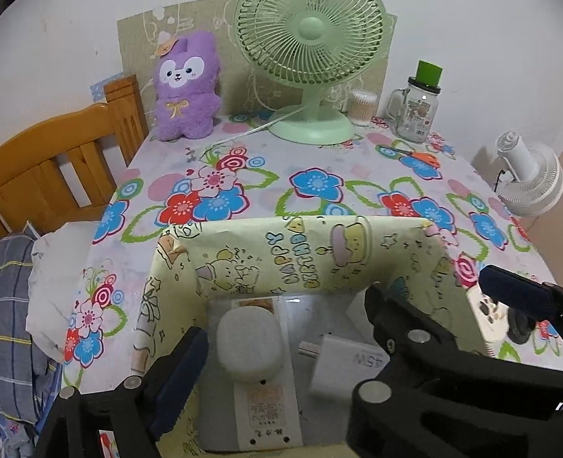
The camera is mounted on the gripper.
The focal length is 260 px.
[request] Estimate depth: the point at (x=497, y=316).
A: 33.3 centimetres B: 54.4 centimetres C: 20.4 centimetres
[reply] C
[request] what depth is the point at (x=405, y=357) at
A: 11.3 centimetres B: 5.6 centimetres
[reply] B
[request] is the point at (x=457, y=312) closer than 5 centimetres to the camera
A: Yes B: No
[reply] B
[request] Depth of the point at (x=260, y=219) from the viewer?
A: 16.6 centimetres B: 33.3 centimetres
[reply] A
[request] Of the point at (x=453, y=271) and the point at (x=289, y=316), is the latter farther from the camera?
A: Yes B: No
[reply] A
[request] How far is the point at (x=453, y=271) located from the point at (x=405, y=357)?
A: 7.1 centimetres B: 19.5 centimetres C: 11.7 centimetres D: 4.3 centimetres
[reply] C
